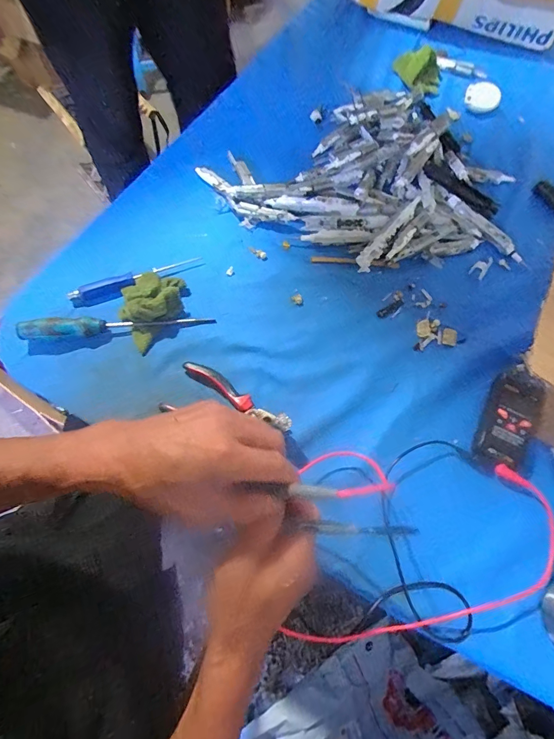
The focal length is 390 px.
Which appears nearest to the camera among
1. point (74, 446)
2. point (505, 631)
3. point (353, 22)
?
point (74, 446)

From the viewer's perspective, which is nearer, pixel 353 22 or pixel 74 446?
pixel 74 446

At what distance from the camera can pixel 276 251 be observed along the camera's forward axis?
1.935 ft

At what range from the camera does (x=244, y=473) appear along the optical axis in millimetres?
271

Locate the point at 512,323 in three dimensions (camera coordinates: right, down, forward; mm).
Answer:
(328, -64, 537)

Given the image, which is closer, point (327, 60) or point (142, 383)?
point (142, 383)

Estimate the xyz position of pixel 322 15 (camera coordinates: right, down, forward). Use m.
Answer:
(0.096, -0.751, 0.817)

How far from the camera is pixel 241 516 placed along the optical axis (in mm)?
297

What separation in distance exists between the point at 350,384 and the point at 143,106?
49.64 inches

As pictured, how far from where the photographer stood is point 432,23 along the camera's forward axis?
32.28 inches

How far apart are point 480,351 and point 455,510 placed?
0.21m

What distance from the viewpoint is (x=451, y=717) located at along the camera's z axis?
2.561ft

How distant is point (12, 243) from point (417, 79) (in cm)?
145.5

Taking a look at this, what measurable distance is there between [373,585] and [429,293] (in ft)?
1.29

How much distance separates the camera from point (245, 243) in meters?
0.60

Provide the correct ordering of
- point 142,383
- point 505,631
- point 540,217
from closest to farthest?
point 505,631 < point 142,383 < point 540,217

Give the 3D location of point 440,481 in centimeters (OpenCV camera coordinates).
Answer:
(19.6, 13.4, 46.1)

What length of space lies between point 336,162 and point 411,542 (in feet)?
1.88

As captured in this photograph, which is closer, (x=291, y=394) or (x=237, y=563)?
(x=237, y=563)

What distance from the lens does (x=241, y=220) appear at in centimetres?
61.2

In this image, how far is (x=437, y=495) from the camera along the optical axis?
455 millimetres

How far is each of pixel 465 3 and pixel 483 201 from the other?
50.0 cm

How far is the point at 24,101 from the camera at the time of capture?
1.77 m
